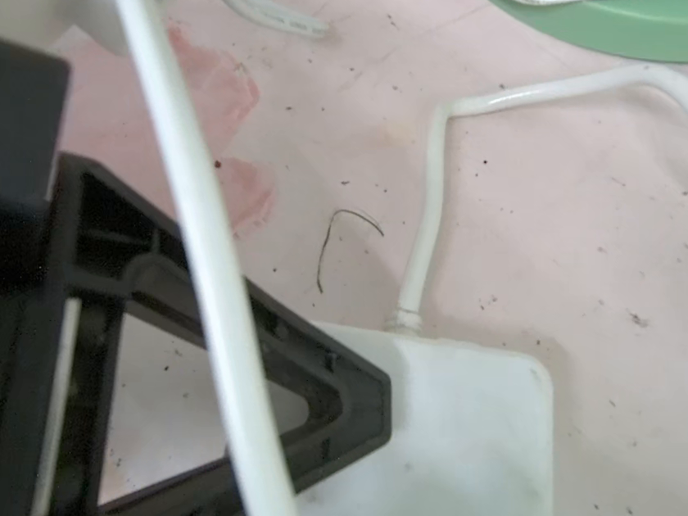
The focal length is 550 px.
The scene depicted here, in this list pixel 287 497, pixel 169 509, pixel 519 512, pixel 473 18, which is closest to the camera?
pixel 287 497

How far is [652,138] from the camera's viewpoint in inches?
7.92

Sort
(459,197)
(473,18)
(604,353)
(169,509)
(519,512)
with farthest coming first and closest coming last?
(473,18) > (459,197) > (604,353) > (519,512) > (169,509)

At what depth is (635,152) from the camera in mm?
199

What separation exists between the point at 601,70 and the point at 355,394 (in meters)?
0.166

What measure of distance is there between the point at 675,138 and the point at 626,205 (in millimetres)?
37

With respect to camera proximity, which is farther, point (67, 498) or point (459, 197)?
point (459, 197)

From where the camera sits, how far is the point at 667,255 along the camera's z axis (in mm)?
180

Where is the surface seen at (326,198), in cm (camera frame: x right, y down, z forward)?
(-0.6, -1.9, 19.3)

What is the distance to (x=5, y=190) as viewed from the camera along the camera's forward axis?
0.224ft

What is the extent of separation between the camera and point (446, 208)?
0.626 feet

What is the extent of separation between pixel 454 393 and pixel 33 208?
0.104 m

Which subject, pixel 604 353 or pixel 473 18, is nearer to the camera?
pixel 604 353

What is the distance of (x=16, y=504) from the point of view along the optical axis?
74 mm

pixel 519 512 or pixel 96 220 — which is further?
pixel 519 512

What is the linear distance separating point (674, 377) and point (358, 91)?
0.143 m

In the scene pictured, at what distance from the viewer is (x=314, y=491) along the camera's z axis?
0.441ft

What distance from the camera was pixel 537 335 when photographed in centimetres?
17.0

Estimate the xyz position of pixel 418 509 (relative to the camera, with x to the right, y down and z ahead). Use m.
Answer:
(0.018, 0.057, 0.130)

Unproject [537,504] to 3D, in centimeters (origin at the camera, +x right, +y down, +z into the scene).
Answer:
(4.7, 5.5, 12.8)

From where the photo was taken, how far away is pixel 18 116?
7.1cm

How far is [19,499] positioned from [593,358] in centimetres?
15.1
